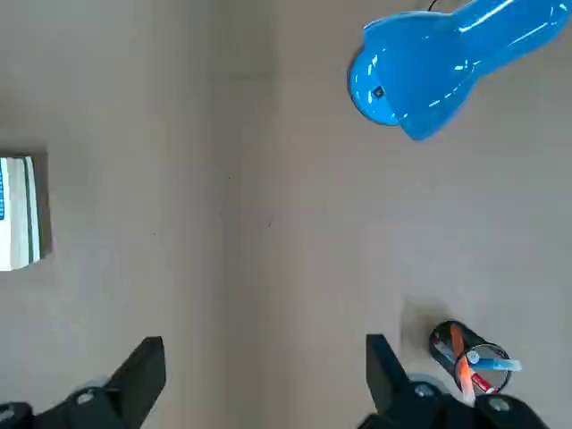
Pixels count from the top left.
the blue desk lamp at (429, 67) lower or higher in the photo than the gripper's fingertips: higher
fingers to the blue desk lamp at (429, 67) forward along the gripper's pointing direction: 12.1 centimeters
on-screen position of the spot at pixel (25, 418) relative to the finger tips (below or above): below
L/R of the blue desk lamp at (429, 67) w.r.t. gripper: right
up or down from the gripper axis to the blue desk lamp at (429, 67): up
